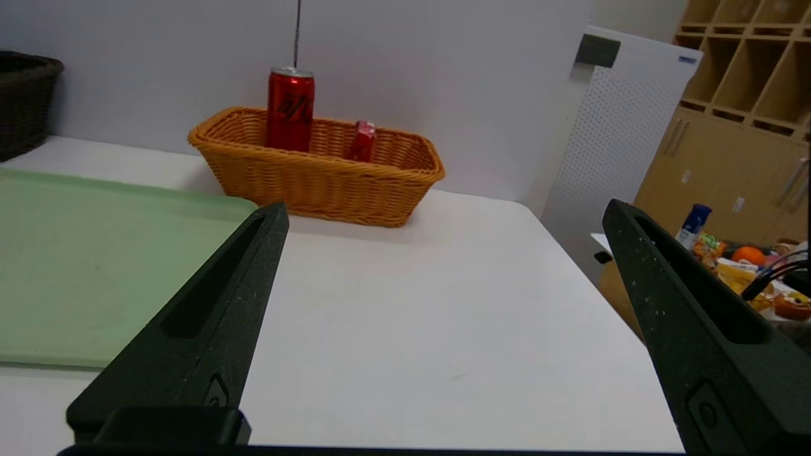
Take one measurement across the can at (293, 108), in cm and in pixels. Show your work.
Physical size ~ 5.3 cm
Opposite edges: (267, 107), (313, 110)
Size in the image = sqrt((313 - 267)**2 + (110 - 107)**2) = 46 px
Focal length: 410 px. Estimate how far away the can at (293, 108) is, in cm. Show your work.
Distance from the camera = focal length * physical size / size in the image = 410 * 5.3 / 46 = 47.2 cm
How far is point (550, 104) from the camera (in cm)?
64.6
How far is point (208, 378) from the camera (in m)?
0.076
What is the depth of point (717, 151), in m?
1.718
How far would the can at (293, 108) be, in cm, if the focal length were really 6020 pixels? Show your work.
Distance from the camera = focal length * physical size / size in the image = 6020 * 5.3 / 46 = 693.6 cm
